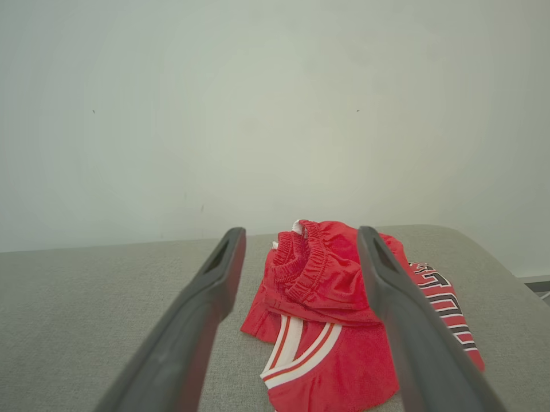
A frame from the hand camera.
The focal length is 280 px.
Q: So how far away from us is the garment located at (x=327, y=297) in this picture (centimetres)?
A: 25.6 centimetres.
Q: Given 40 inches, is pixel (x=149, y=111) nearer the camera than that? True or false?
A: True.
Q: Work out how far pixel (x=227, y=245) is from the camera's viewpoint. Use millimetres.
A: 101 millimetres.
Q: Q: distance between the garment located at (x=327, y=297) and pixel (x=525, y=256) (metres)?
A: 0.781 metres.
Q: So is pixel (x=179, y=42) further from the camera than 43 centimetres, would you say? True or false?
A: True.
